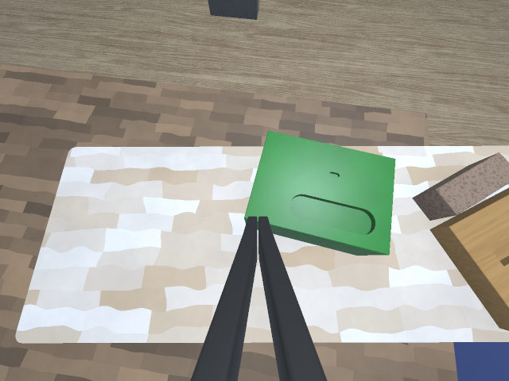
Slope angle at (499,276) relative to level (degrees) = 0 degrees
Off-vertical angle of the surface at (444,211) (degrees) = 0 degrees
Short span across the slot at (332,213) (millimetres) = 23 mm
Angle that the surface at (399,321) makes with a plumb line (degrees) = 90 degrees
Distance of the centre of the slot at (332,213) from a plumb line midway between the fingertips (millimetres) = 69 mm
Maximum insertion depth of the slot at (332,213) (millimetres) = 7 mm
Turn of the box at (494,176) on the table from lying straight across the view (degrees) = 28 degrees
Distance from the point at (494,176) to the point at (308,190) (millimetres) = 207 mm
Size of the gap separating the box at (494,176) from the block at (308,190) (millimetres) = 57 mm
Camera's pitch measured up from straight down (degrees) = 17 degrees
